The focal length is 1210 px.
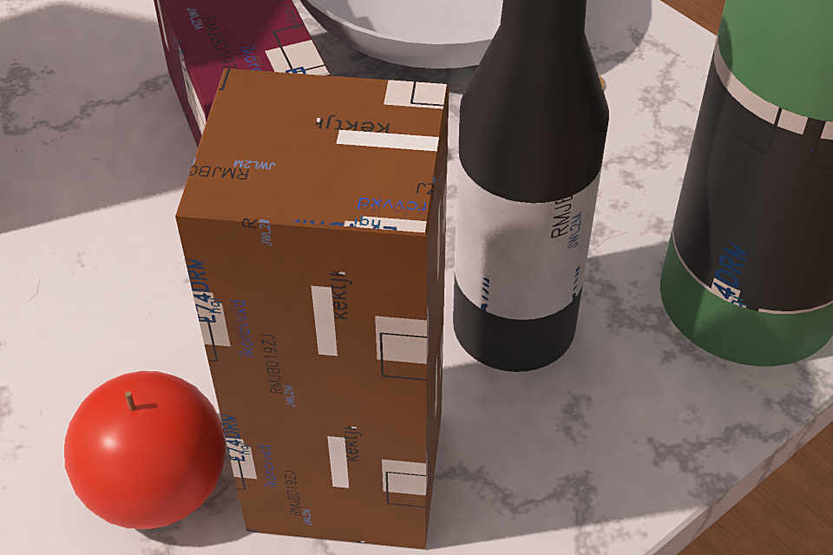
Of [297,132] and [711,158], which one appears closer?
[297,132]

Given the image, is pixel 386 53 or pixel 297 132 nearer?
pixel 297 132

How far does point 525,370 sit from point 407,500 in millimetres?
114

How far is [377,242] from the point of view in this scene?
365 mm

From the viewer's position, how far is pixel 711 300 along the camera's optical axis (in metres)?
0.55

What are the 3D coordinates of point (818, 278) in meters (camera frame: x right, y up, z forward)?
(0.175, -0.001, 0.525)

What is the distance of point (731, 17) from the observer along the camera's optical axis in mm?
465

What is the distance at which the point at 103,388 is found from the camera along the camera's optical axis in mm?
497

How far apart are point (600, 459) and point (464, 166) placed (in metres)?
0.15

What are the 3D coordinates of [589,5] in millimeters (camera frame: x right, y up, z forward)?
(108, 170, 752)

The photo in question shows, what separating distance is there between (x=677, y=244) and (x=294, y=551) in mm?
224

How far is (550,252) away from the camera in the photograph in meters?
0.51

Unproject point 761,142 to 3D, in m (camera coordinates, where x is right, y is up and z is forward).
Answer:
(0.136, 0.053, 0.477)

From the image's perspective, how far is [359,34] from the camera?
0.66 meters

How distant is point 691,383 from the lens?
0.57 meters

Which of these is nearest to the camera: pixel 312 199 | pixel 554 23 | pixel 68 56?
pixel 312 199

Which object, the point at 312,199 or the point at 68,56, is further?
the point at 68,56

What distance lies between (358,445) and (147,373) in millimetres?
107

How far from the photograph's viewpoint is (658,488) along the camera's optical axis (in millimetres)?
530

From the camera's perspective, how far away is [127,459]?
18.72 inches

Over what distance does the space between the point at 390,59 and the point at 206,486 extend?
283mm

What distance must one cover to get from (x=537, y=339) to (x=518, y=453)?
5.3 cm

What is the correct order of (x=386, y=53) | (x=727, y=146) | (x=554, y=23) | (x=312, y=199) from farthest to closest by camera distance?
(x=386, y=53) → (x=727, y=146) → (x=554, y=23) → (x=312, y=199)
